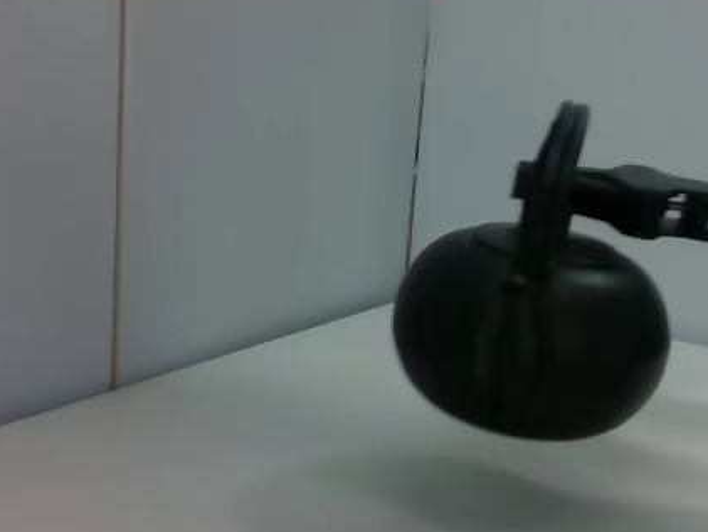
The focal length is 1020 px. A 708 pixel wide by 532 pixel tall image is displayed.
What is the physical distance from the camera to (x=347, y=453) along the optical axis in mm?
567

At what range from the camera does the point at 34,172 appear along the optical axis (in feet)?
1.870

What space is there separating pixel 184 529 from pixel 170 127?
0.956ft

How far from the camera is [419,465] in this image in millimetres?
557

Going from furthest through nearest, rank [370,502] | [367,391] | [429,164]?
[429,164], [367,391], [370,502]

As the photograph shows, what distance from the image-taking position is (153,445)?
0.559 metres

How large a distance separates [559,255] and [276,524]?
0.586 ft

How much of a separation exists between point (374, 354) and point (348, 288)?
135 mm

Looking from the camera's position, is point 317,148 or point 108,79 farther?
point 317,148

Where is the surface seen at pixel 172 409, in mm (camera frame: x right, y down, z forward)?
(-110, 87, 617)

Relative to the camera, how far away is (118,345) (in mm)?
651

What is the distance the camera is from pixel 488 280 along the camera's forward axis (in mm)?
434

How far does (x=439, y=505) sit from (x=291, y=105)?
37.0 cm

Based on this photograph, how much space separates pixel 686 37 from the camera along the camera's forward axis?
0.845 m

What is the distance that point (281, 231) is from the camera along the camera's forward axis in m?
0.789

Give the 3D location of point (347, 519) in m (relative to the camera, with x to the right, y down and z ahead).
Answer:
(-0.003, 0.120, 0.484)

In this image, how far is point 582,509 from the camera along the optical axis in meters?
0.515

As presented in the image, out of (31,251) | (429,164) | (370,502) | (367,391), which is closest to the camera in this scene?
(370,502)

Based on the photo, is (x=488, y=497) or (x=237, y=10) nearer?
(x=488, y=497)

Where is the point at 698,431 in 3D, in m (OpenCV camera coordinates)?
(0.214, 0.103, 0.645)

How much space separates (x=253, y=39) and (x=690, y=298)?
16.92 inches

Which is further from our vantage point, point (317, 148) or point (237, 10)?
point (317, 148)

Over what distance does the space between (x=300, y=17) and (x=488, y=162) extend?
25.4cm
